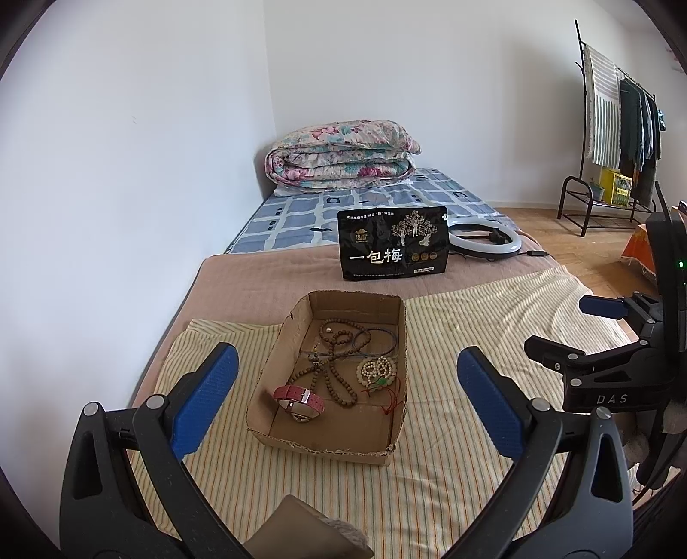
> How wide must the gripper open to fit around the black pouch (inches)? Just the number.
5.9
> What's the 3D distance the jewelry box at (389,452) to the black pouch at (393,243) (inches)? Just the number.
16.2
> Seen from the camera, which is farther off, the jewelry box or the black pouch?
black pouch
